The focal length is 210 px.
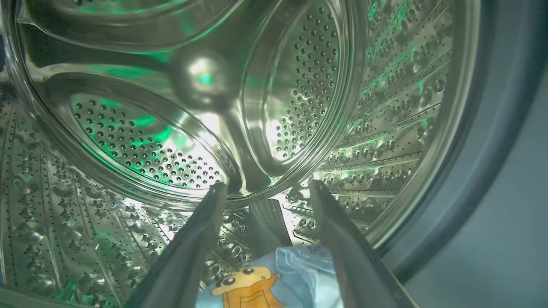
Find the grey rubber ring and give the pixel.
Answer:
[492,128]

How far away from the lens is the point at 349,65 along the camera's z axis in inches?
12.61

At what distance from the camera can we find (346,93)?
1.105 ft

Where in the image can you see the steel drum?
(128, 141)

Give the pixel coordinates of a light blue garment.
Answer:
[274,278]
